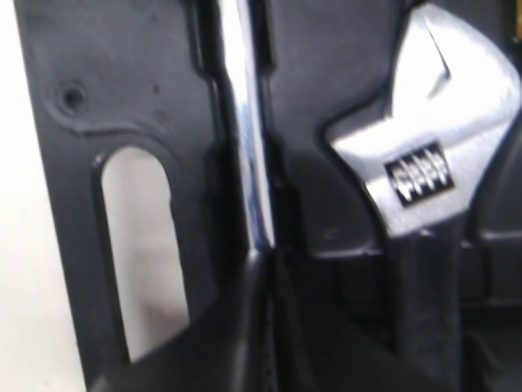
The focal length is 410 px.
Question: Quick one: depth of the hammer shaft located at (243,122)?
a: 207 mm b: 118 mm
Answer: b: 118 mm

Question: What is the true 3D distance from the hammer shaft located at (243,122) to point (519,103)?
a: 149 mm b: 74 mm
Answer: b: 74 mm

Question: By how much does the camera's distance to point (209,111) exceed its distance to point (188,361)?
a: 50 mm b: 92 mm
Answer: a: 50 mm

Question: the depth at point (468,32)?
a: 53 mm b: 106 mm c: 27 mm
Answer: b: 106 mm

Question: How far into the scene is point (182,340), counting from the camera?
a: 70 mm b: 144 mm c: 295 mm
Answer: a: 70 mm

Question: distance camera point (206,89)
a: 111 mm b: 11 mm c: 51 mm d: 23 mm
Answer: a: 111 mm

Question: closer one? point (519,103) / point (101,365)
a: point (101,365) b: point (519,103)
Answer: b: point (519,103)

